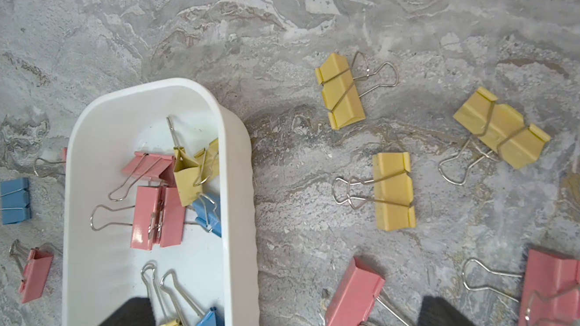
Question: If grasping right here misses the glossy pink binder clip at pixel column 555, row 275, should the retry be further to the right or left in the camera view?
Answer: right

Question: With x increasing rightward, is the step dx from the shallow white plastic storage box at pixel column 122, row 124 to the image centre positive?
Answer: yes

